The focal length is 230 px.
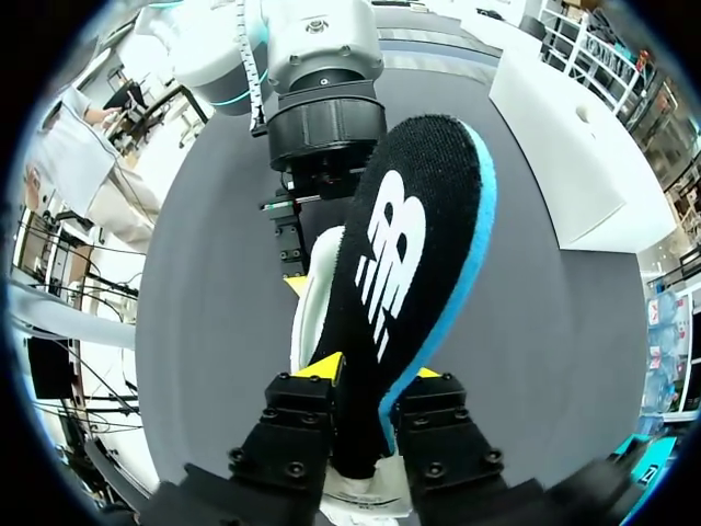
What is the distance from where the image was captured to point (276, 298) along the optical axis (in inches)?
9.43

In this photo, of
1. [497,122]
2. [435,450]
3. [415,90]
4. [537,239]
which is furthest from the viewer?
[415,90]

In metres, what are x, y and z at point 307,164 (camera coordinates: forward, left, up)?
(0.104, 0.030, 0.052)

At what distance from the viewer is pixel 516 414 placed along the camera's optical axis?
0.598 feet

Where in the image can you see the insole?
(408, 252)

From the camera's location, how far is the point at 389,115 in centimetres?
32.5

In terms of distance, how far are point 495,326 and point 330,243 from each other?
0.645 ft

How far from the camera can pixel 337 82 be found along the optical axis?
4.72 inches

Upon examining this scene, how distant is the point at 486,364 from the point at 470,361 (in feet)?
0.07

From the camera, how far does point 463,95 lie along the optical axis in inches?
13.67

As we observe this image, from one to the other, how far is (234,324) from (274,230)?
0.408 feet

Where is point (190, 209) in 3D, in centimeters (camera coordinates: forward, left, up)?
(29.2, 29.7, 10.0)

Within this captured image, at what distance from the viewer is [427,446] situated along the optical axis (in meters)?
0.06

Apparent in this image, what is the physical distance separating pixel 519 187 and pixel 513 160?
0.06m

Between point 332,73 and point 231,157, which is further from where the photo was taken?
point 231,157

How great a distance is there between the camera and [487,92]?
0.36 m

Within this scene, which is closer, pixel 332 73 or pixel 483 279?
pixel 332 73

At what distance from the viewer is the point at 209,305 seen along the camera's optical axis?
241 millimetres
